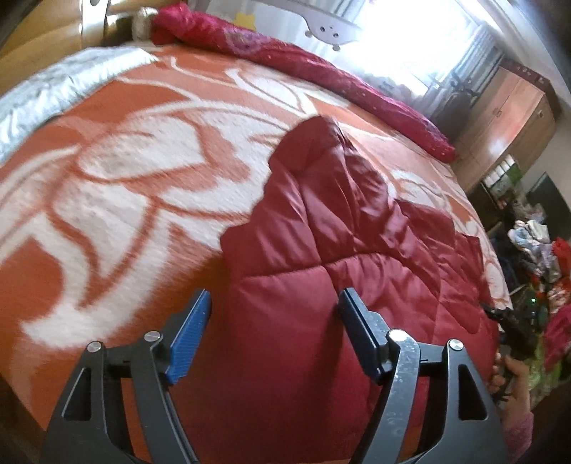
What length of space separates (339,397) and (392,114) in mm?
1169

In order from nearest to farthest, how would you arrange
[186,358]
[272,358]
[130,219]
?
[186,358]
[272,358]
[130,219]

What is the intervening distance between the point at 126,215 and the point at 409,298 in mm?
286

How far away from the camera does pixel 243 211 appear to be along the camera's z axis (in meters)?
0.273

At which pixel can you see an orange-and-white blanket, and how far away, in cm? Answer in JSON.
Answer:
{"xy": [125, 178], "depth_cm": 23.1}

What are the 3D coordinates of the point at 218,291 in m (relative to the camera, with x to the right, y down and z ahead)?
(-0.053, 0.054, 0.197)

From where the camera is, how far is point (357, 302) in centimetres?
10.1

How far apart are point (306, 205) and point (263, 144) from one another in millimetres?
267

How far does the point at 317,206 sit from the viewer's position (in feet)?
0.519

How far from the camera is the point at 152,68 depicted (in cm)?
43.9

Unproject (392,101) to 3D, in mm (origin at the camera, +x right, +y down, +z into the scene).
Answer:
(633, -716, 901)

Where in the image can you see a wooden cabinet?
(507, 118)

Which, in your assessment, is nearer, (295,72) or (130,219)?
(130,219)

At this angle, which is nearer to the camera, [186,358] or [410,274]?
[186,358]

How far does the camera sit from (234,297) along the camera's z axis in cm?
11.7

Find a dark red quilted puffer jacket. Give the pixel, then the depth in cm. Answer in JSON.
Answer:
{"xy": [339, 250], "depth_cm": 14.5}

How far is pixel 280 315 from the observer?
108 mm

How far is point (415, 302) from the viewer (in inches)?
5.85

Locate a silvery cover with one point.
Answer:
(54, 93)

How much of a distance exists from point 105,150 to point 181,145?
0.127m

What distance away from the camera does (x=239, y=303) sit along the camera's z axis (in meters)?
0.113

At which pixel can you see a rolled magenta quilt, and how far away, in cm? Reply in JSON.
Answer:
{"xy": [303, 68], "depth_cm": 75.9}
